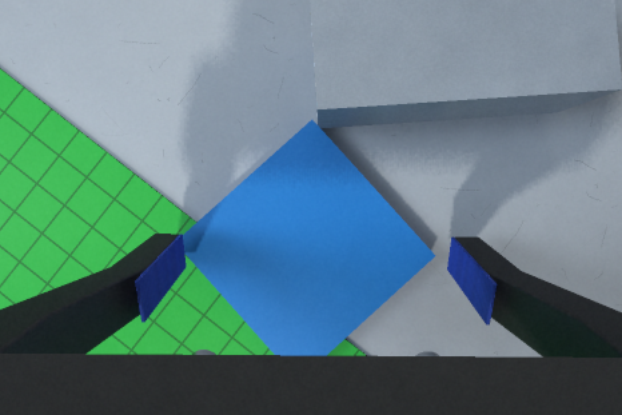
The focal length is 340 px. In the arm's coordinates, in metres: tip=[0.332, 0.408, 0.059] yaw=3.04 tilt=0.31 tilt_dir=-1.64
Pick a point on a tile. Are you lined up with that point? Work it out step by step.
Tile: pixel (306, 247)
Going straight down, the gripper lands at: (317, 249)
Error right in the image ≈ -0.004 m
Error up in the image ≈ 0.001 m
Image right, in the arm's axes = (cos(yaw), sin(yaw)) = (cos(3.04), sin(3.04)) = (-0.995, 0.101)
Image up, in the arm's axes = (-sin(yaw), cos(yaw)) = (-0.101, -0.995)
Move = error right · image right + error up · image up = -0.004 · (-0.995, 0.101) + 0.001 · (-0.101, -0.995) = (0.004, -0.001) m
New position = tip + move = (0.332, 0.408) + (0.004, -0.001) = (0.336, 0.407) m
Length of the move = √(0.004² + (-0.001)²) = 0.004 m
Lined up (within 0.02 m)? 0.004 < 0.02, so yes
